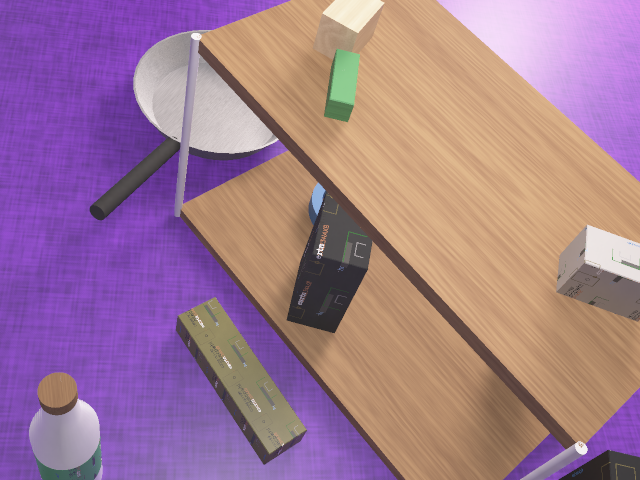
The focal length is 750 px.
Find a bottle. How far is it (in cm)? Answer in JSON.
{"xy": [65, 432], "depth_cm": 63.5}
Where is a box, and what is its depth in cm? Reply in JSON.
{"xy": [329, 269], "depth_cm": 81.1}
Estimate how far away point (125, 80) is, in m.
1.10
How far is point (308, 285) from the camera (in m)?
0.84
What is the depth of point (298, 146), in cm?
69.3
